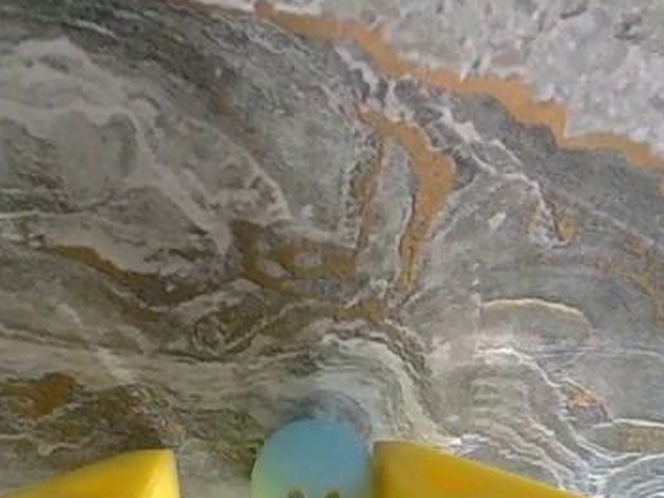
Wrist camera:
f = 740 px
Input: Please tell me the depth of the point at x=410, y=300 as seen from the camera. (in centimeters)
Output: Estimated at 9.0 centimeters.
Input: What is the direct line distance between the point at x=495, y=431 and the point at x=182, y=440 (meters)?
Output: I'd say 0.041 meters.
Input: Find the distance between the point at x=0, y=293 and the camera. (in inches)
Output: It's roughly 3.0 inches from the lens.
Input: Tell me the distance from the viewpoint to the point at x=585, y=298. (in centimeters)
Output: The depth is 9.6 centimeters.
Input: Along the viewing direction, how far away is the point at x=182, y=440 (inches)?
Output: The point at x=182, y=440 sits about 3.6 inches away.
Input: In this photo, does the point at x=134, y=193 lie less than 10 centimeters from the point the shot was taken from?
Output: Yep.
